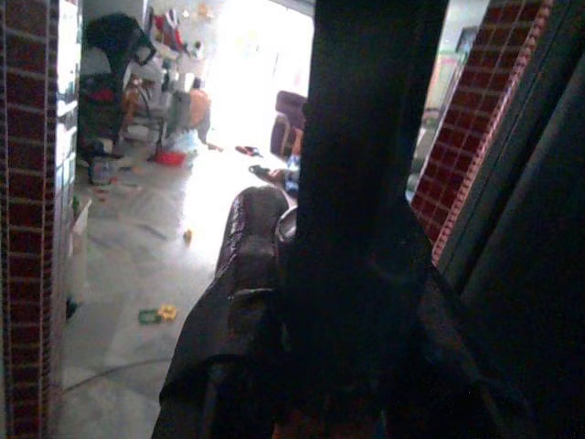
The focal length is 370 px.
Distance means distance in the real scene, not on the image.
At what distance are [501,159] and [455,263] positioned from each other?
281 millimetres

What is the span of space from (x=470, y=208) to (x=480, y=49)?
0.40 meters

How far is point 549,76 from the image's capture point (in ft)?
2.69

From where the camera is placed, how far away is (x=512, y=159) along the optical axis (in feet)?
2.84

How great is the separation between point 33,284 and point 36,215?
0.14 m

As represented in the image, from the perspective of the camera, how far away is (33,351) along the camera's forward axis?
722 millimetres

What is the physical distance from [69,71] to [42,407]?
26.83 inches

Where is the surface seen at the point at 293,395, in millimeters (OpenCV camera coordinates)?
(0, 31, 66)

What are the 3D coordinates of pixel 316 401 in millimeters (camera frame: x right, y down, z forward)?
(4, 32, 65)

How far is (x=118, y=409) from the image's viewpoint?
102.3 centimetres

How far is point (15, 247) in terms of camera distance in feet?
2.06

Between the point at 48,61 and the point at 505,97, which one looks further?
the point at 505,97

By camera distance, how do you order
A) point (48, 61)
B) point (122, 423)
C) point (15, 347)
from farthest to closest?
point (122, 423) > point (15, 347) > point (48, 61)

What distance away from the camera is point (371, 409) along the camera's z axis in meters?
0.06

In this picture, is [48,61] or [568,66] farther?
[568,66]

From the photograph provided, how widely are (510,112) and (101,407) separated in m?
1.28

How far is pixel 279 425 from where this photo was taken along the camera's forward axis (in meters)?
0.07

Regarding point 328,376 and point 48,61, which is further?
point 48,61

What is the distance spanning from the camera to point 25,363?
0.73 metres

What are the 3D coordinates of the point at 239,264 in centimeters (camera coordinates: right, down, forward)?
(-1.0, 0.9, 6.9)

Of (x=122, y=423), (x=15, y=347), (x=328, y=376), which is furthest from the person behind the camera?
(x=122, y=423)

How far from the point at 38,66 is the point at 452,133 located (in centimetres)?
90.4

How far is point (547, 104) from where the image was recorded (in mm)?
841
